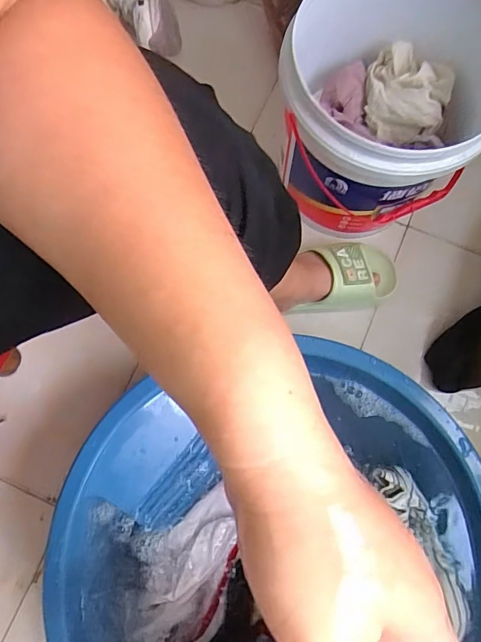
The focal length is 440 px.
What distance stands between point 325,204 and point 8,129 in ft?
1.683

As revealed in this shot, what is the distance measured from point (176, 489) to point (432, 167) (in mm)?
467

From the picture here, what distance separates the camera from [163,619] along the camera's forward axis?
1.579 feet

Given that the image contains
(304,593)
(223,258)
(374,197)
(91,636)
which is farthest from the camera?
(374,197)

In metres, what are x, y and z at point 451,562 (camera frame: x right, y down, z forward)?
(0.240, 0.275, 0.501)

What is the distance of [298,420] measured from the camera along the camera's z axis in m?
0.144

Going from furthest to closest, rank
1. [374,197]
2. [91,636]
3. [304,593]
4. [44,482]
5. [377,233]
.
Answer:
[377,233] → [44,482] → [374,197] → [91,636] → [304,593]

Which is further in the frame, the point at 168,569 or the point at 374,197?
the point at 374,197

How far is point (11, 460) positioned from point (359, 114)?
694mm

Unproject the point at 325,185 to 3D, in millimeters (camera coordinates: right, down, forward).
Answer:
(109, -174, 568)

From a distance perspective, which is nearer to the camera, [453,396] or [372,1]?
[372,1]

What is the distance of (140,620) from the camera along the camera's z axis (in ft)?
1.588

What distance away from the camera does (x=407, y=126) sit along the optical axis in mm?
567

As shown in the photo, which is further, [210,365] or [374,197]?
[374,197]

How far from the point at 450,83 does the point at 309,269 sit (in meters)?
0.295

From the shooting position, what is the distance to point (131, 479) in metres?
0.501

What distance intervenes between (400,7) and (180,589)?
0.782 m

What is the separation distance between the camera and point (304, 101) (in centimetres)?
49.8

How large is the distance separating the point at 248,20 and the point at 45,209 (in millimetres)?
844

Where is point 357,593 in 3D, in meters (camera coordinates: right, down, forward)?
(0.035, 0.081, 0.131)

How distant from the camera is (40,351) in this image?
661 mm

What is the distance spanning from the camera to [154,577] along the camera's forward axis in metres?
0.493

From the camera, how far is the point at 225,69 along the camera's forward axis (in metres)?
0.874
